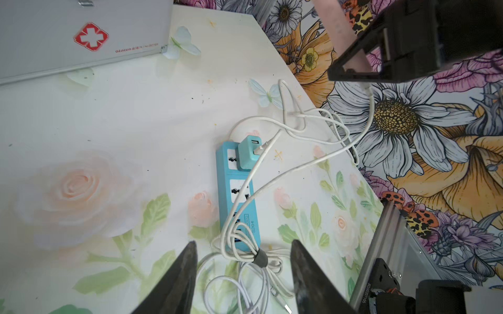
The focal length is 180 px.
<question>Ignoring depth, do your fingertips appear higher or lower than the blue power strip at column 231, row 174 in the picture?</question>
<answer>Lower</answer>
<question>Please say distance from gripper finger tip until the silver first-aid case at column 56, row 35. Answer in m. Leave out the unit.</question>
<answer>0.316</answer>
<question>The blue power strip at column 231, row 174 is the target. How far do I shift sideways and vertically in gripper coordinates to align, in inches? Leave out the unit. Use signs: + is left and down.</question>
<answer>(0.9, 2.8)</answer>
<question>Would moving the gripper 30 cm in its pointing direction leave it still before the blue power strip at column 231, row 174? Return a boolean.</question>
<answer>False</answer>
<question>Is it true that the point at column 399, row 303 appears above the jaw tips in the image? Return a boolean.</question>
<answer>False</answer>
